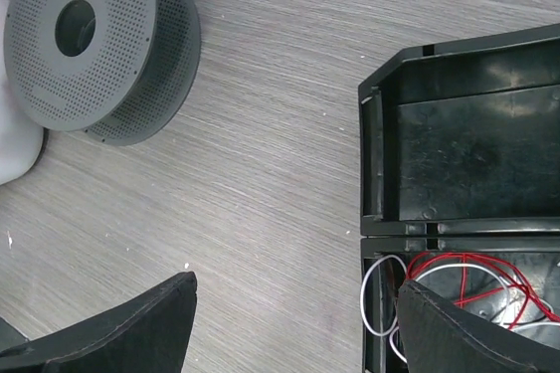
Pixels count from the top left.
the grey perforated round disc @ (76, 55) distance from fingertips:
0.394 m
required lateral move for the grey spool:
left
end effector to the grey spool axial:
0.263 m
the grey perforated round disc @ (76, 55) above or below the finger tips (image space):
above
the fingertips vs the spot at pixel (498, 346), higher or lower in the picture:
higher
